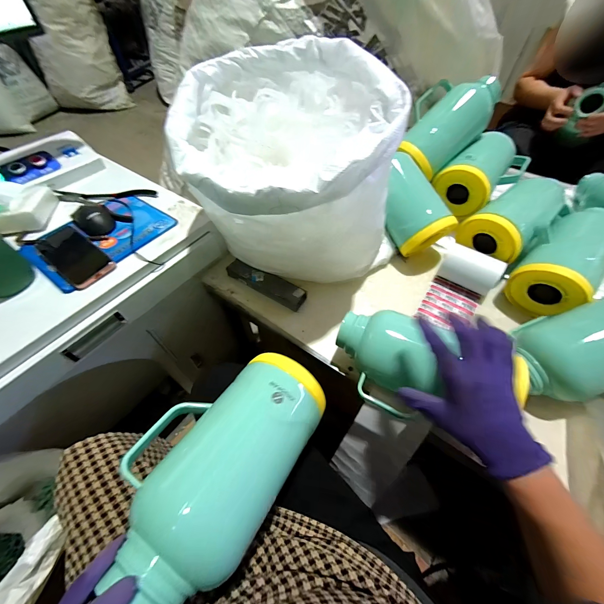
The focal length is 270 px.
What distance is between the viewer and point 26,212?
0.551 m

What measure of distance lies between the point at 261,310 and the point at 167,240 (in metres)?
0.242

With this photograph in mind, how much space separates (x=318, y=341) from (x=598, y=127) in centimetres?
105.5

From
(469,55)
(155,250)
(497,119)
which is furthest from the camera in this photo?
(497,119)

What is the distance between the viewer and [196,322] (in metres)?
0.732

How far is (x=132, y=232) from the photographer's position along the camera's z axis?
58.0cm

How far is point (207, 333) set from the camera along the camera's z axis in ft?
2.574

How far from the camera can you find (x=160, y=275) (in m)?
0.560

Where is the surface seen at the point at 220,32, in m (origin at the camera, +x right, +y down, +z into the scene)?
(-0.195, -0.648, 0.657)

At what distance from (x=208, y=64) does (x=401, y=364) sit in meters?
0.597

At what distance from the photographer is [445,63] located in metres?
0.620

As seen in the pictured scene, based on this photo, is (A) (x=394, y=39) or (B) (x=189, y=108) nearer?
(B) (x=189, y=108)

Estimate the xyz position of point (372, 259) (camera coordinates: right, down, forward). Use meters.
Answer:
(0.165, -0.100, 0.640)

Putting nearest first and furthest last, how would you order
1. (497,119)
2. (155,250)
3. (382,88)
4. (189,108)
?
(382,88), (189,108), (155,250), (497,119)

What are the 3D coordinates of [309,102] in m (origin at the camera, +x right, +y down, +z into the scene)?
(0.013, -0.338, 0.465)

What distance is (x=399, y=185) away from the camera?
0.600 meters

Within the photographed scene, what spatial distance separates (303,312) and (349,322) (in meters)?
0.149

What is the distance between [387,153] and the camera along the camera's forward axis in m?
0.363

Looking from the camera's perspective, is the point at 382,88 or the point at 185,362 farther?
the point at 185,362

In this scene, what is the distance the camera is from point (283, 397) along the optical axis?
33.8 centimetres

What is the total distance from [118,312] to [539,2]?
8.640 ft

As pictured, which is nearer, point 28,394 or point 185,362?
point 28,394

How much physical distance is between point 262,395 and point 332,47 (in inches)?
21.71
